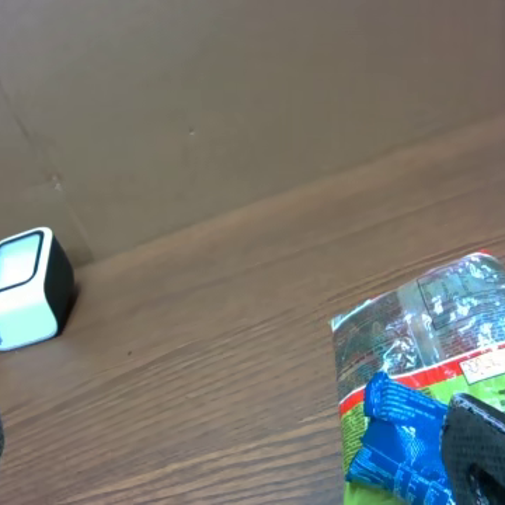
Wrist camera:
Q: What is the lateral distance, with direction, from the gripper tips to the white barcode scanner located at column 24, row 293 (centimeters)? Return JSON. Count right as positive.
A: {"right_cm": -21}
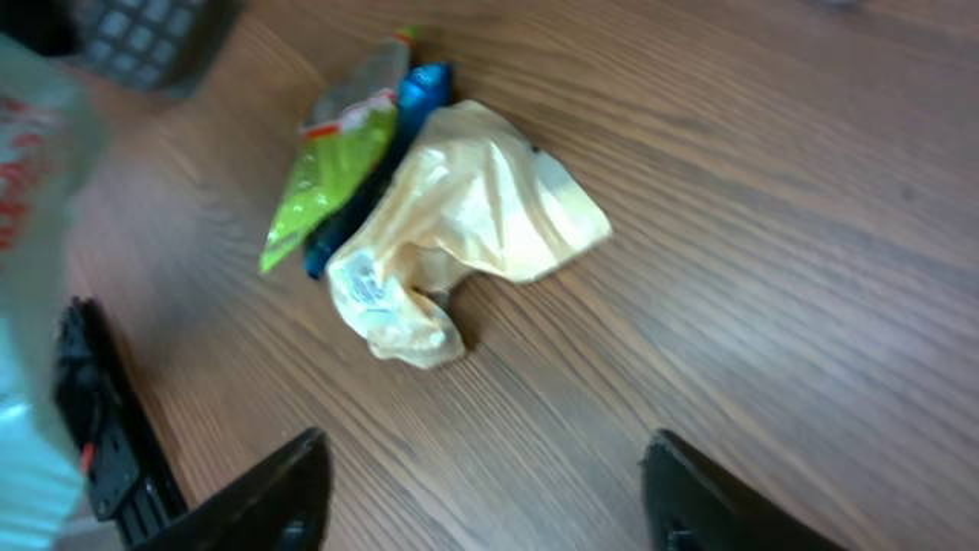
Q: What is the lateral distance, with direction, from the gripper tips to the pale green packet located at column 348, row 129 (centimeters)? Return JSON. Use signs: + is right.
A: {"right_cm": -10}
